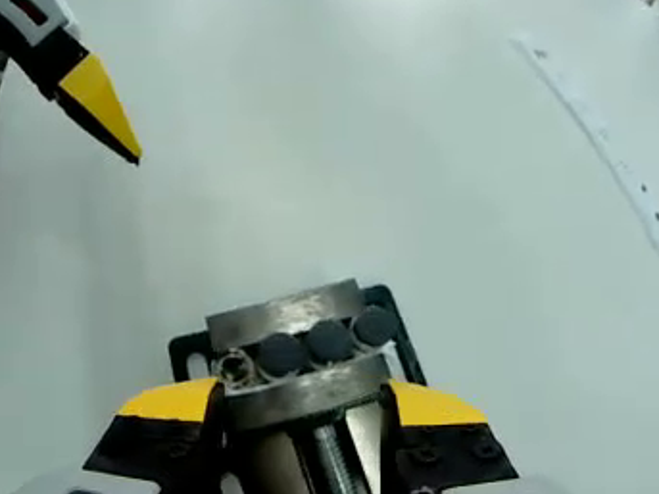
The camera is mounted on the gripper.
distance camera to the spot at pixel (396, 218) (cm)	28.5
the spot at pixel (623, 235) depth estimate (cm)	30.8
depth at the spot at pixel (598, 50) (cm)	44.7
